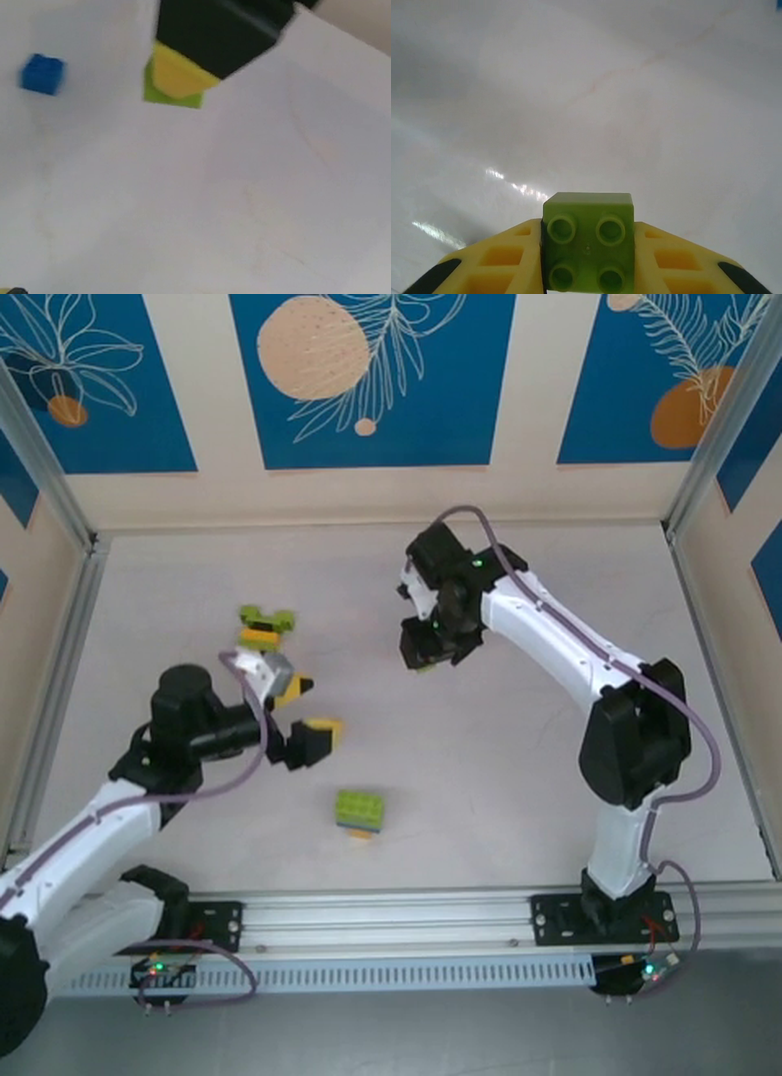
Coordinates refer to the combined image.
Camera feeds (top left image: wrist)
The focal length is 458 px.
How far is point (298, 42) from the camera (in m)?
0.643
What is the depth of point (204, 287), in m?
0.324
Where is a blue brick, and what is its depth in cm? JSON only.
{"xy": [42, 76], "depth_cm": 40.8}
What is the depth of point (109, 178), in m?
0.370
